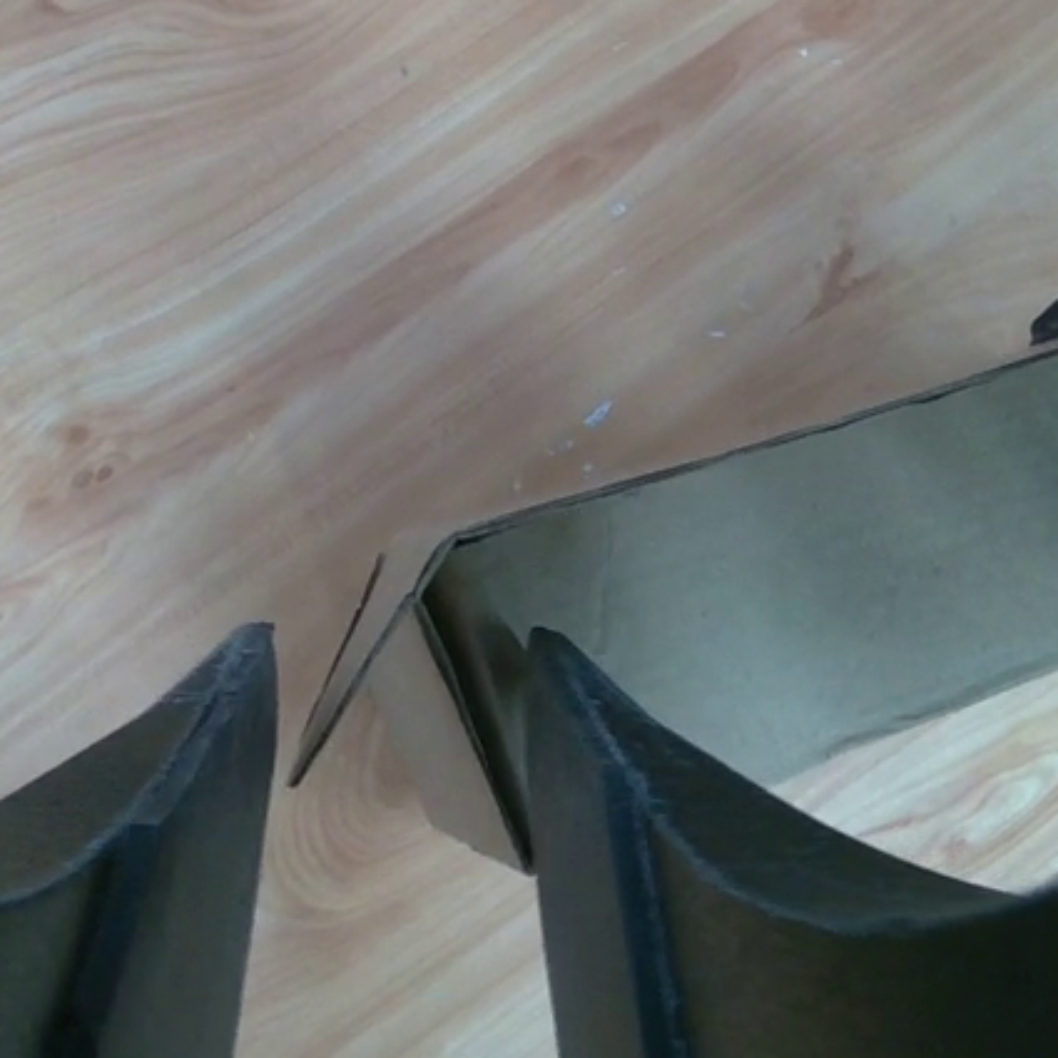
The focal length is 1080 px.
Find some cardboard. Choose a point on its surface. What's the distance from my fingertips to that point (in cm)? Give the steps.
Where the fingertips would meet: pixel (397, 652), depth ≈ 14.9 cm
Cardboard: pixel (825, 583), depth ≈ 16.4 cm
Ahead = object depth - fingertip depth = 16.4 - 14.9 = 1.5 cm
Right of the fingertips ≈ 6.5 cm
Down from the fingertips ≈ -0.9 cm
Total distance = sqrt(ahead^2 + right^2 + down^2) = sqrt(1.5^2 + 6.5^2 + (-0.9)^2) = 6.7 cm
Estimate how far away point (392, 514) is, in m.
0.258
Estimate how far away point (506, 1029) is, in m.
0.246
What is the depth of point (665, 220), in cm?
27.4
